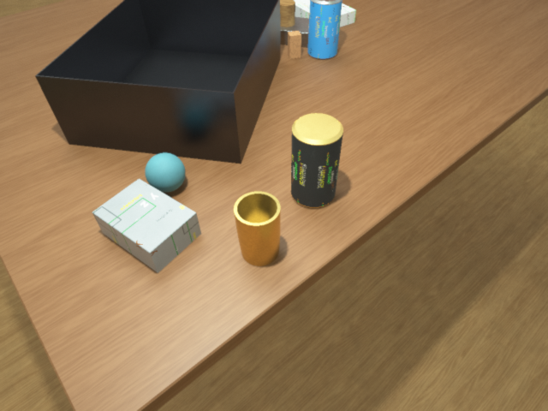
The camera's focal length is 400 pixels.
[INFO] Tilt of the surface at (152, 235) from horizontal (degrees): 0
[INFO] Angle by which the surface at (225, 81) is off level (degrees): 0
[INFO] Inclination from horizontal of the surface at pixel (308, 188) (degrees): 90
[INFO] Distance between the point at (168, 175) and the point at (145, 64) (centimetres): 43
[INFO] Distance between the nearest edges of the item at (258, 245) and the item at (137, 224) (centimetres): 6
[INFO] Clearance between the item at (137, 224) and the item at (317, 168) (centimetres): 14
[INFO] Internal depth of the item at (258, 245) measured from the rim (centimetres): 8
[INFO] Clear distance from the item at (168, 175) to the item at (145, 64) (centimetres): 4
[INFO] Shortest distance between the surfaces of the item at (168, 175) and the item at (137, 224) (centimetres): 1
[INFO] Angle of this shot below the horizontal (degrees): 47
